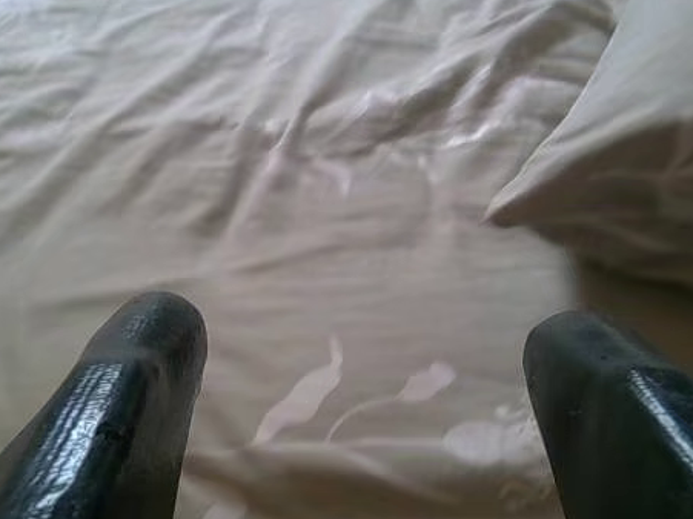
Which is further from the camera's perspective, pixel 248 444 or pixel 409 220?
pixel 409 220

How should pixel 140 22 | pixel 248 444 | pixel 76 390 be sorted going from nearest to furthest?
1. pixel 76 390
2. pixel 248 444
3. pixel 140 22

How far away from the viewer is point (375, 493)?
0.288 metres

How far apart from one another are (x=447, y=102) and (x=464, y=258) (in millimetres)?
135

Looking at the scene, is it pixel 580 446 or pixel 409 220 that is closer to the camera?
pixel 580 446

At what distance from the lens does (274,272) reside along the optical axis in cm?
36.5

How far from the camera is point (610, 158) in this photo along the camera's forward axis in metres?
0.300

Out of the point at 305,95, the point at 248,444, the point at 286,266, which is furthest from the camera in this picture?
the point at 305,95

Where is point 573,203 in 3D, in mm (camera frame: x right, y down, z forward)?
(114, -28, 316)

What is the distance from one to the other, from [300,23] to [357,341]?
31.4cm

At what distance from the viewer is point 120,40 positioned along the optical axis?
0.537 m

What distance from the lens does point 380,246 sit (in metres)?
0.370

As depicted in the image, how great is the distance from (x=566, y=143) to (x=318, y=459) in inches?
7.68

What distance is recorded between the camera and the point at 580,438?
0.084 meters

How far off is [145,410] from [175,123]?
1.375 feet

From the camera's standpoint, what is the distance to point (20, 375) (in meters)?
0.335

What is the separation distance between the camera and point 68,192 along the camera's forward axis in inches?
16.57

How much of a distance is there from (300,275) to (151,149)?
163 millimetres

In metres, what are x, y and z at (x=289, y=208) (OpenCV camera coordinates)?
(-0.037, -0.033, 0.395)

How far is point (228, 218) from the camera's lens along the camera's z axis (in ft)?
1.293

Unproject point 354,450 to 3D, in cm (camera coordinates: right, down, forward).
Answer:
(0.3, 9.4, 29.5)

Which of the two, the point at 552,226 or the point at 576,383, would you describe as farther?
the point at 552,226

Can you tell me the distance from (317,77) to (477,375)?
0.887 feet
